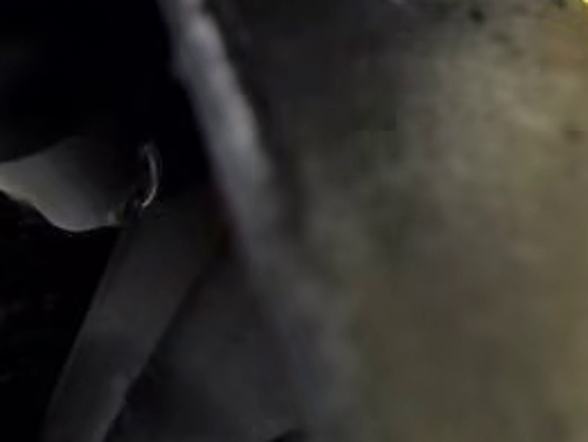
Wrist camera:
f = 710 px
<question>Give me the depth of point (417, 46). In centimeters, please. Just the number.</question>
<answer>6.7</answer>
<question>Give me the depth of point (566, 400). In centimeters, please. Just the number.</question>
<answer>5.0</answer>
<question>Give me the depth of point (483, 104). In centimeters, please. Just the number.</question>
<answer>6.4</answer>
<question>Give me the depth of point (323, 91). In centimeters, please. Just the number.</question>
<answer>6.0</answer>
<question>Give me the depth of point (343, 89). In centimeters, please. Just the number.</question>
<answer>6.0</answer>
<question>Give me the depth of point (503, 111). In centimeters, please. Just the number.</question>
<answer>6.4</answer>
